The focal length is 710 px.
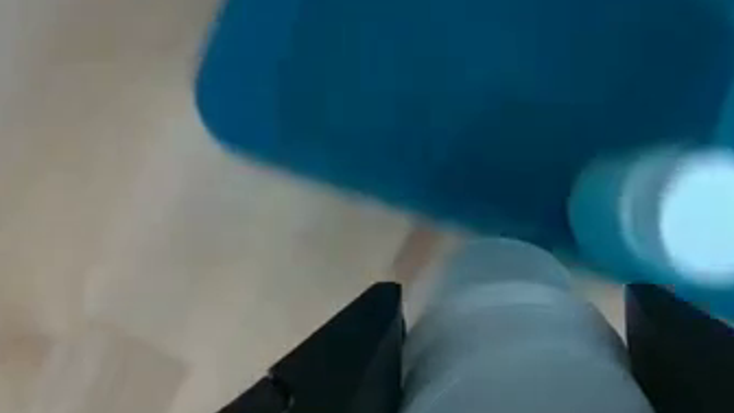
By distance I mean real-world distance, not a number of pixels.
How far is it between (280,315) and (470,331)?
16.9 cm

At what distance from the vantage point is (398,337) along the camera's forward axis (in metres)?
0.089

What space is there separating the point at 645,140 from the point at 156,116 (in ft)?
0.574

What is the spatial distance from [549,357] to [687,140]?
0.683 feet

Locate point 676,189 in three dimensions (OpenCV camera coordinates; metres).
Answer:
(0.086, -0.005, 0.187)

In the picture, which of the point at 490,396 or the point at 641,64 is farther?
the point at 641,64

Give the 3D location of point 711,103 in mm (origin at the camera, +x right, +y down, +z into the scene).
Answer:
(133, -40, 259)

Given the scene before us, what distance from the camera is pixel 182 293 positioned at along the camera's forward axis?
0.250 meters

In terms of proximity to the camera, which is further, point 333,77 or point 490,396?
point 333,77

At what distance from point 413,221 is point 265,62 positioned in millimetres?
75

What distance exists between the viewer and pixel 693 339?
0.080m

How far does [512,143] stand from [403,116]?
41 millimetres

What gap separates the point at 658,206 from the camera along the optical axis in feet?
0.625

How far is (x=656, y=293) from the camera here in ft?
0.320

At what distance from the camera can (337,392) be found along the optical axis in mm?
71

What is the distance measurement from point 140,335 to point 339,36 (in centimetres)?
12.2

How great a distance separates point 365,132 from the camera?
25.3 cm

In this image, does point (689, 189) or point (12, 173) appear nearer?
point (689, 189)

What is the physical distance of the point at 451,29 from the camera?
253 mm

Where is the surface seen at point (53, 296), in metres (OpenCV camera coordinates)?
(-0.102, 0.029, 0.248)

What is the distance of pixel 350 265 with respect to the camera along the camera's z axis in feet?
0.832

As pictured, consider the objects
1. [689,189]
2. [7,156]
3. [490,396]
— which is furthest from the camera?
[7,156]

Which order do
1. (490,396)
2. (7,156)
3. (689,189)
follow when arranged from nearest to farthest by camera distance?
(490,396) < (689,189) < (7,156)
